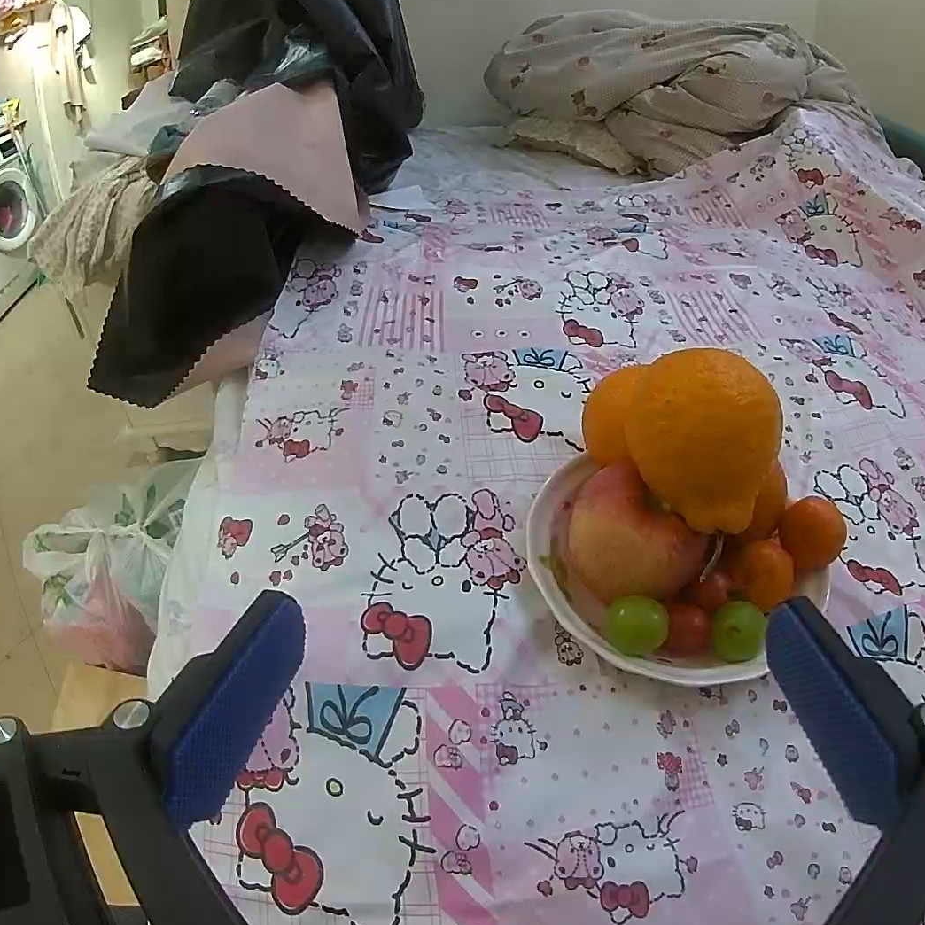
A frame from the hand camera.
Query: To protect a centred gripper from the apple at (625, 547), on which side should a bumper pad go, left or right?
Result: Right
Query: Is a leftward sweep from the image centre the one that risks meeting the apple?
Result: No
